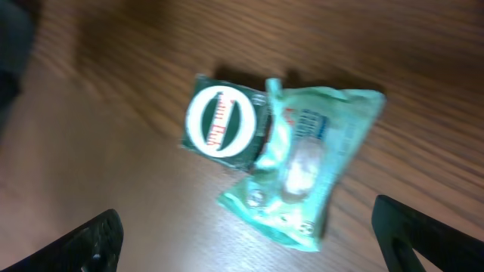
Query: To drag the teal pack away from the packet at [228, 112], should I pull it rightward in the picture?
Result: Yes
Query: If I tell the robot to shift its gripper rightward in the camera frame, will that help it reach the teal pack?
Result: Yes
